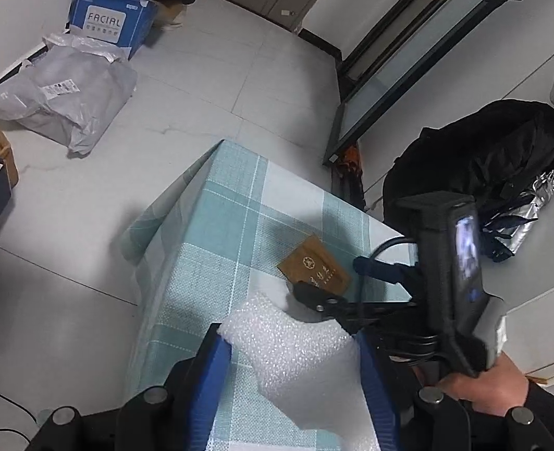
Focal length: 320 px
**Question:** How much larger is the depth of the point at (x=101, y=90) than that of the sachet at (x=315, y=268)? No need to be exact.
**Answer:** 39 cm

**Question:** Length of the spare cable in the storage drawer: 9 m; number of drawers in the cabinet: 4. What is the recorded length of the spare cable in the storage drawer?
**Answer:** 9 m

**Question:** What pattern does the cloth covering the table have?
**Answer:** The cloth has a checked pattern of pale and blue-green areas.

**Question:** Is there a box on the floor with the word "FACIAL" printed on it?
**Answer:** Yes, a box bearing that word is on the floor.

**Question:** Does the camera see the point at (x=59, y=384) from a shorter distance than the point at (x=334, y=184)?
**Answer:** yes

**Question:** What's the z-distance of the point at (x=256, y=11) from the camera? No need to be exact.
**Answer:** 202 cm

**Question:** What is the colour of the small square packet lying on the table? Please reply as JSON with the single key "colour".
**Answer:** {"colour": "brown"}

